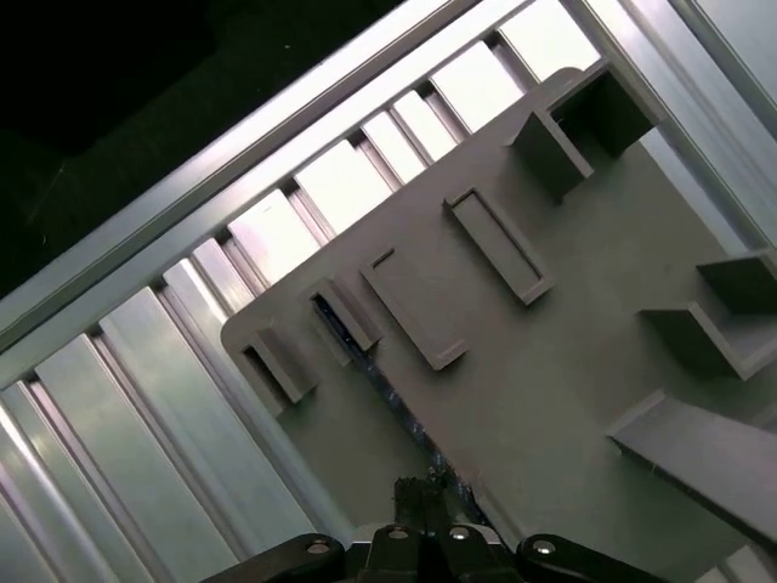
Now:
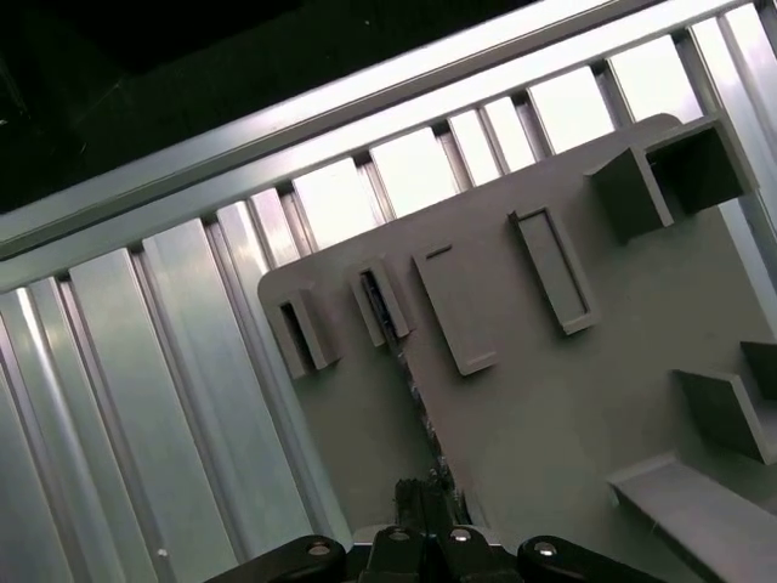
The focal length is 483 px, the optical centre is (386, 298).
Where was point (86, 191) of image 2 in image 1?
[32, 289]
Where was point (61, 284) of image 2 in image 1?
[31, 386]
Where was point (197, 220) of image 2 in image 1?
[146, 288]
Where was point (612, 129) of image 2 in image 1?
[521, 95]
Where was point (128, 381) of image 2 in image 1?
[120, 462]
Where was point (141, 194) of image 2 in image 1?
[86, 278]
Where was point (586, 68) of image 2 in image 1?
[481, 43]
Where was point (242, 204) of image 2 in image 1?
[186, 261]
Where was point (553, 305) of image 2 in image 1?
[506, 280]
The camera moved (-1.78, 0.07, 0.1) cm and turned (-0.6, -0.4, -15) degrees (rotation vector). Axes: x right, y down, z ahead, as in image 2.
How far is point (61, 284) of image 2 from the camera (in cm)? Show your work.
In image 1: (31, 386)
Lens distortion: small
Corrected for the turn = (31, 386) rotated by (0.6, 0.4, 15) degrees = (26, 287)
Shift in x = 26 − 61 = -35 px
Pixels from centre = 26 − 386 = -360 px
Depth = (focal length × move right − pixels from centre × move ahead) / shift = (483 × (-1.78) − (-360) × 0.1) / (-35) = (-859.74 − (-36)) / (-35) = -823.74 / (-35) = 23.5 cm
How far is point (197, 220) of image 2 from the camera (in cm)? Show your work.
In image 1: (146, 288)
Lens distortion: small
Corrected for the turn = (146, 288) rotated by (0.6, 0.4, 15) degrees = (161, 222)
Shift in x = 161 − 197 = -36 px
Pixels from centre = 161 − 386 = -225 px
Depth = (focal length × move right − pixels from centre × move ahead) / shift = (483 × (-1.78) − (-225) × 0.1) / (-36) = (-859.74 − (-22.5)) / (-36) = -837.24 / (-36) = 23.3 cm
